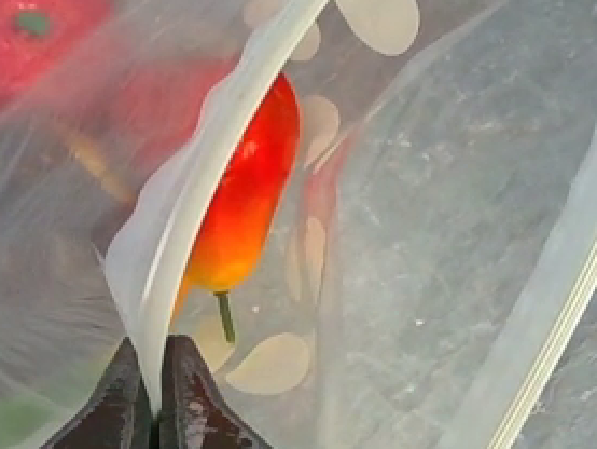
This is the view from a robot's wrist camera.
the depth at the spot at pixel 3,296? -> 12.1 inches
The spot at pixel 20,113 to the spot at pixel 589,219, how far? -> 10.2 inches
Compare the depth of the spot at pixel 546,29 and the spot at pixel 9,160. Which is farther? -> the spot at pixel 546,29
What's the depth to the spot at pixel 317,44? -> 14.1 inches
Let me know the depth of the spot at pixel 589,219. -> 16.0 inches
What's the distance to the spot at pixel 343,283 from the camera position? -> 14.9 inches
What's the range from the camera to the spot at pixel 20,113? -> 12.2 inches
